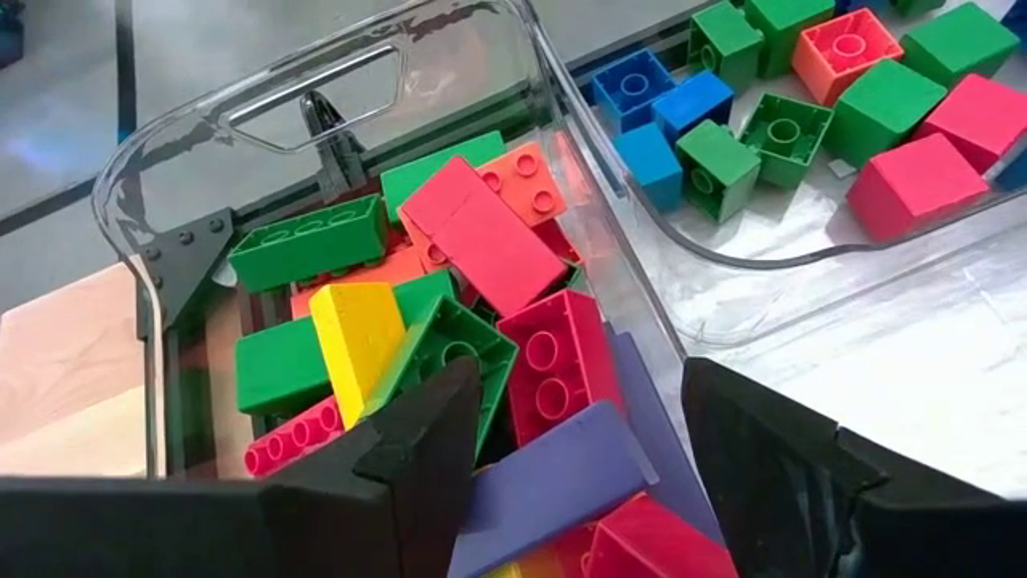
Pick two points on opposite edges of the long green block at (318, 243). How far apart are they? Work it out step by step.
Real size ≈ 6.7 cm
Edges: (233, 267), (386, 225)
Apparent size = √((386 − 233)² + (267 − 225)²) = 159 px
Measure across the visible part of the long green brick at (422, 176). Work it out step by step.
Real size ≈ 5.9 cm
Edges: (386, 201), (490, 132)
Apparent size = √((490 − 386)² + (201 − 132)²) = 125 px
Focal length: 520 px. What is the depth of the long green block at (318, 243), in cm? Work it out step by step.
Distance = focal length × real size / apparent size = 520 × 6.7 / 159 = 21.9 cm
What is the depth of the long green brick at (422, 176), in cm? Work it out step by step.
Distance = focal length × real size / apparent size = 520 × 5.9 / 125 = 24.5 cm
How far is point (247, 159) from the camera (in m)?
0.302
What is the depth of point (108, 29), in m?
2.091
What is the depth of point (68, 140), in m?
1.866
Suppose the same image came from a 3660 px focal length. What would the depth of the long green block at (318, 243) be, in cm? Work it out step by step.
Distance = focal length × real size / apparent size = 3660 × 6.7 / 159 = 154.2 cm
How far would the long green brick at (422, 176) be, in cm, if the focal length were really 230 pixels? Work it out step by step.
Distance = focal length × real size / apparent size = 230 × 5.9 / 125 = 10.9 cm
